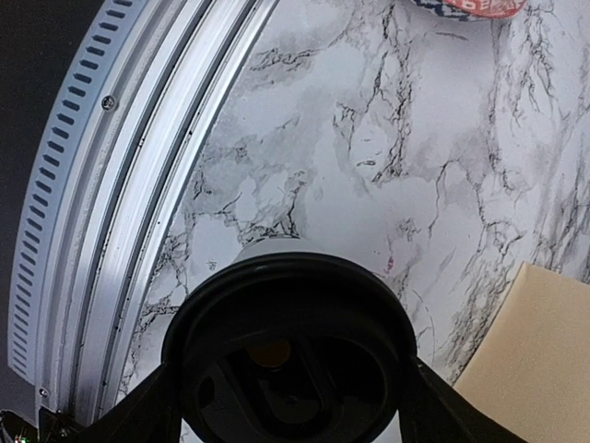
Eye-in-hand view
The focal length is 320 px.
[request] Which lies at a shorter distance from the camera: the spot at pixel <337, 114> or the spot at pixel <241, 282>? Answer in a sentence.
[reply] The spot at pixel <241, 282> is closer.
